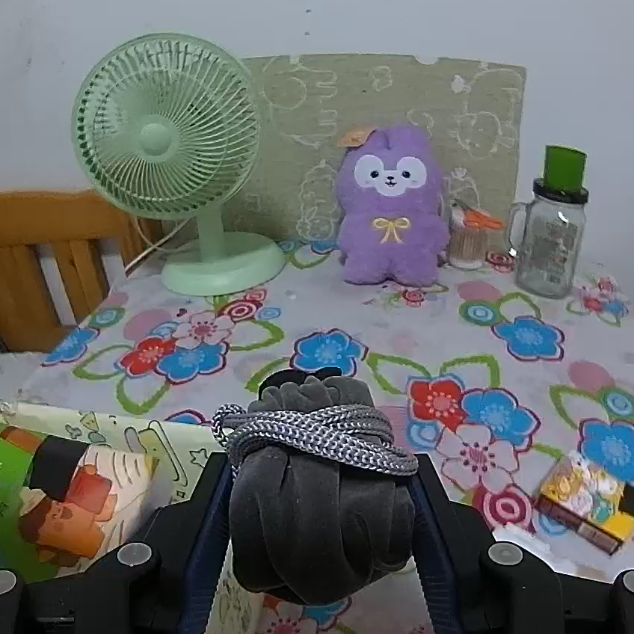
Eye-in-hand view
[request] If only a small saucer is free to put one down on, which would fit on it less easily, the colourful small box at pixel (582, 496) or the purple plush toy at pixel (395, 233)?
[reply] the purple plush toy
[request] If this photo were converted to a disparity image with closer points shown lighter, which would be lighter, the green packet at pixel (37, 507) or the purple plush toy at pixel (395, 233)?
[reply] the green packet
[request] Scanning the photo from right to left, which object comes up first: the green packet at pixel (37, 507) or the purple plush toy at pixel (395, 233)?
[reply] the purple plush toy
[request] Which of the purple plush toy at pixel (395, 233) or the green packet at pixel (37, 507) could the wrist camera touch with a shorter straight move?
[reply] the green packet
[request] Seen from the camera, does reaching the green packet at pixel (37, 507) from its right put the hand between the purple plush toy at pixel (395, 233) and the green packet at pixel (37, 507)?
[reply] yes
